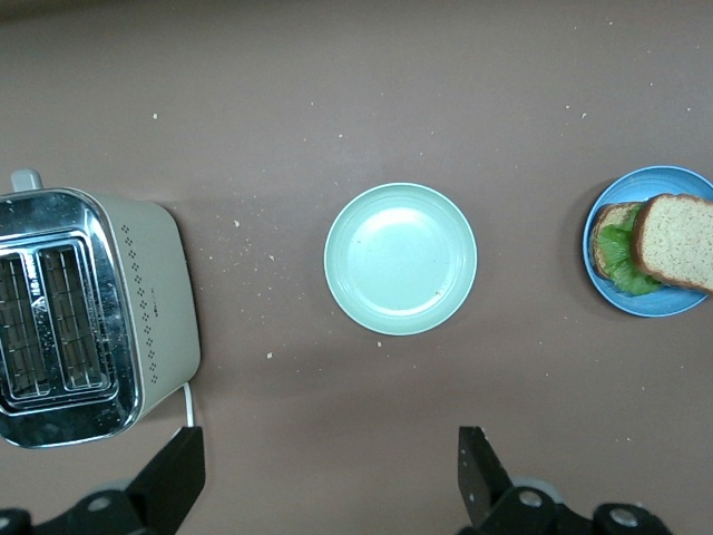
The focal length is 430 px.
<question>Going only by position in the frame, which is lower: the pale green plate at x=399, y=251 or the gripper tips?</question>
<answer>In the frame, the gripper tips appear lower than the pale green plate at x=399, y=251.</answer>
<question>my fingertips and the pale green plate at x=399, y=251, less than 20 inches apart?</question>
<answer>Yep</answer>
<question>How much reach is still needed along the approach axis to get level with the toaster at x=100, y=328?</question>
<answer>Looks like 24.1 centimetres.</answer>
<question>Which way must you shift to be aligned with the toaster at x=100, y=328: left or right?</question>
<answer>Left, no doubt.</answer>
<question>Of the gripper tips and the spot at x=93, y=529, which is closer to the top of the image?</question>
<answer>The gripper tips are closer to the top edge than the spot at x=93, y=529.</answer>
